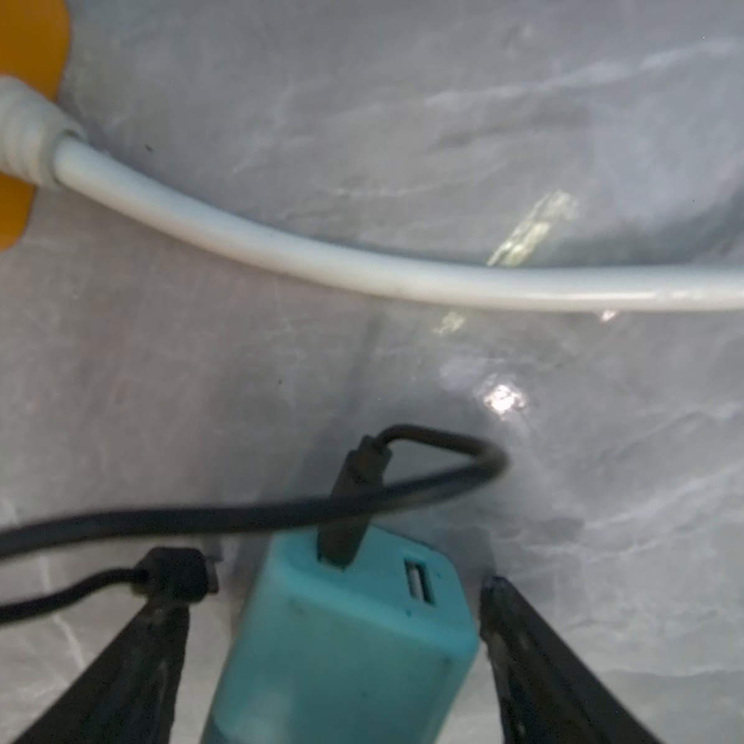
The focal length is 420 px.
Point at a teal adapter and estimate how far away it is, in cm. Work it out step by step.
Position in the image: (354, 646)
Edges: (237, 635), (477, 635)
Size in the image = 477 − 237 = 240 px
True size ≈ 4.1 cm
Distance from the camera = focal length × true size ÷ size in the image = 420 × 4.1 ÷ 240 = 7.2 cm
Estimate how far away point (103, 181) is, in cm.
7.0
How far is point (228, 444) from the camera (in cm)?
9.1
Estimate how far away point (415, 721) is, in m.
0.073
